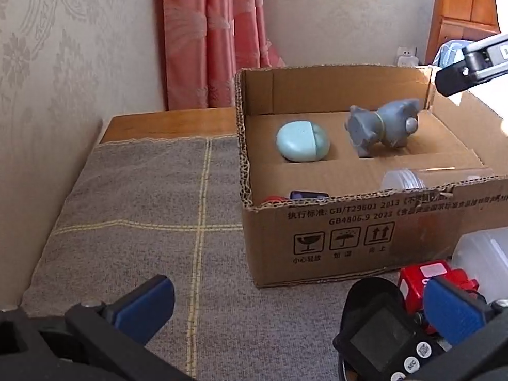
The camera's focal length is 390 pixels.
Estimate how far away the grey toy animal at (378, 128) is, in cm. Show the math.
Actual span: about 7.1 cm
Endpoints: (348, 132), (418, 124)
Span in pixels = sqrt((418 - 348)^2 + (132 - 124)^2) = 70 px
Depth = focal length * actual span / span in pixels = 390 * 7.1 / 70 = 39.6 cm
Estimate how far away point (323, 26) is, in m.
1.39
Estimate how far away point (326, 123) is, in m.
0.45
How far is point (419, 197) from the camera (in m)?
0.24
